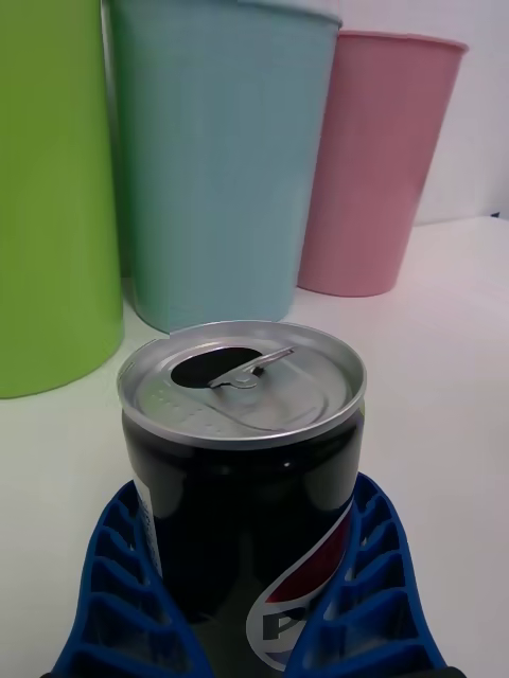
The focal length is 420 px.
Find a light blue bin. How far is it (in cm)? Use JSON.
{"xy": [220, 132], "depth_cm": 25.5}
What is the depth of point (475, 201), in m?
0.744
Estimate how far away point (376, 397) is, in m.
0.292
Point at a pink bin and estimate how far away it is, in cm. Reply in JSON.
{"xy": [384, 113], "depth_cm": 34.0}
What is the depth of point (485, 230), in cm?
68.4
